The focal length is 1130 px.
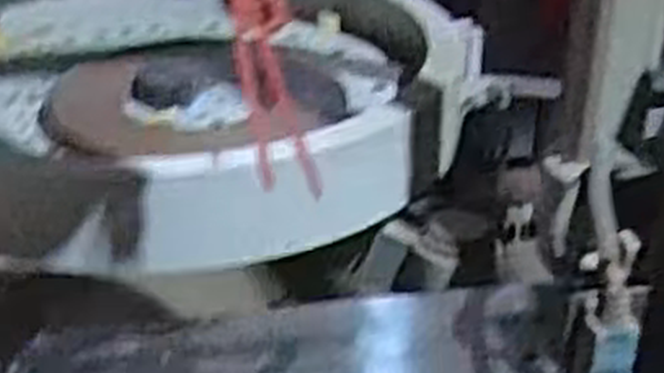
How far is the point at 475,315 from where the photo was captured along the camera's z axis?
3.030 ft

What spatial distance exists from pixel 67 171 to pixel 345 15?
63.0cm

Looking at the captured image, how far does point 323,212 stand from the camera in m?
1.079

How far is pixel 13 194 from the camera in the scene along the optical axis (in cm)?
98.3

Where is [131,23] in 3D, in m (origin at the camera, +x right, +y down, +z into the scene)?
(-0.269, -0.219, 1.507)

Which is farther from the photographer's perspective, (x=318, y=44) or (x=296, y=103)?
(x=318, y=44)

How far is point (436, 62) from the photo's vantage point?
46.90 inches

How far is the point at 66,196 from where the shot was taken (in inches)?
38.87

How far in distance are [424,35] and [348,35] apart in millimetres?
261

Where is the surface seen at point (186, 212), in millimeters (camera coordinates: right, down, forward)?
(-130, 23, 1011)

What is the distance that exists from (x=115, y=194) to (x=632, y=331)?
47.3cm

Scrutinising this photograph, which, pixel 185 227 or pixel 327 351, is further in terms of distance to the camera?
pixel 185 227

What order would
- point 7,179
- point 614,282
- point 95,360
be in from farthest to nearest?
point 7,179 > point 95,360 > point 614,282

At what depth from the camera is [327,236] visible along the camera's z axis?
1083 mm

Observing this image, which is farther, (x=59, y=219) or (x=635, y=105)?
(x=59, y=219)

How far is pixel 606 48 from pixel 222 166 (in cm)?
34.4

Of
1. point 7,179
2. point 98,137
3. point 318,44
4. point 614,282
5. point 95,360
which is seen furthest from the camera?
point 318,44

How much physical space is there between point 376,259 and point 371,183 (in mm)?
87

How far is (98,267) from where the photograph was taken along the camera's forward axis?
1.016 meters

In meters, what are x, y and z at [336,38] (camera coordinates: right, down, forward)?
(0.006, -0.195, 1.493)

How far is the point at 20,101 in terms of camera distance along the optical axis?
1291 millimetres

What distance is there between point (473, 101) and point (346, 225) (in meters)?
0.263

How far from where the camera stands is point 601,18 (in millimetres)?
880
